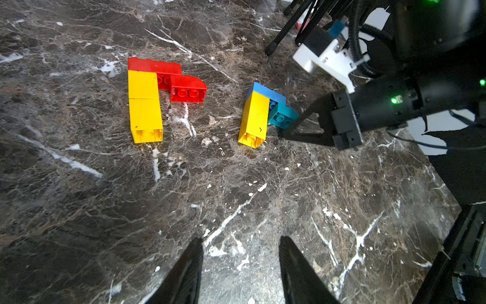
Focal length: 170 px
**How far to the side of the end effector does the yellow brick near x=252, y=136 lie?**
I'd say 0.020 meters to the right.

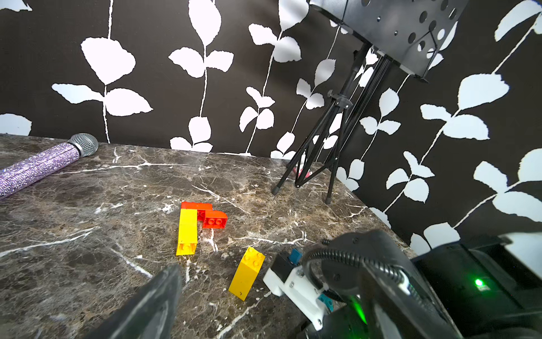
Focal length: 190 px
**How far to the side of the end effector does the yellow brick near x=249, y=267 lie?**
I'd say 0.025 meters to the left.

